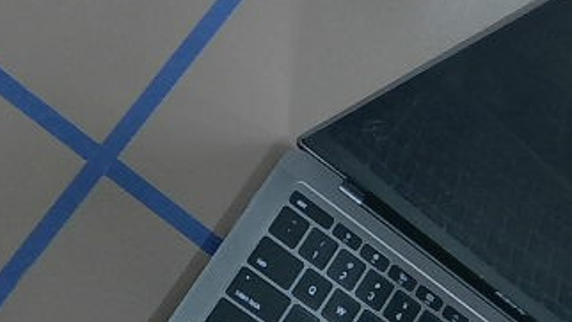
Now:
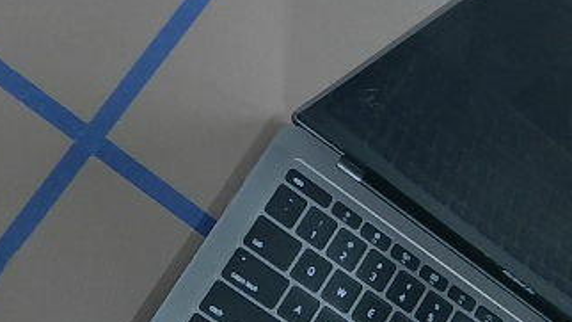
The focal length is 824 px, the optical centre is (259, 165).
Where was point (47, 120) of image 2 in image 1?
[61, 140]
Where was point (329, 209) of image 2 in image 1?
[330, 230]
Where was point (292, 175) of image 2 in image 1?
[295, 197]
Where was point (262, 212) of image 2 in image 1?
[266, 233]
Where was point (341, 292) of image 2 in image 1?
[341, 311]
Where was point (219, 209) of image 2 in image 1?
[225, 228]
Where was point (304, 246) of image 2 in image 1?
[306, 266]
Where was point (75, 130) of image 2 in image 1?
[88, 151]
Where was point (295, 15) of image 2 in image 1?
[302, 42]
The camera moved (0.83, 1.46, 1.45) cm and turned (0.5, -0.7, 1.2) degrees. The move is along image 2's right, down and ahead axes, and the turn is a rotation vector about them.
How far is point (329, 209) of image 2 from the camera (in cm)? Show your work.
In image 1: (330, 230)
Lens distortion: small
Corrected for the turn = (330, 230) rotated by (-0.5, 0.7, -1.2) degrees = (342, 236)
Parallax in y = 236 - 209 = 27 px
Pixels from centre = 236 - 165 = 71 px
Depth = (focal length * move down - pixels from centre * move ahead) / parallax = (824 * 1.46 - 71 * 1.45) / 27 = (1203.04 - 102.95) / 27 = 1100.09 / 27 = 40.7 cm
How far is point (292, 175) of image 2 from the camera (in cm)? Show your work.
In image 1: (295, 197)
Lens distortion: small
Corrected for the turn = (295, 197) rotated by (-0.5, 0.7, -1.2) degrees = (306, 203)
Parallax in y = 203 - 175 = 28 px
Pixels from centre = 203 - 165 = 38 px
Depth = (focal length * move down - pixels from centre * move ahead) / parallax = (824 * 1.46 - 38 * 1.45) / 28 = (1203.04 - 55.1) / 28 = 1147.94 / 28 = 41.0 cm
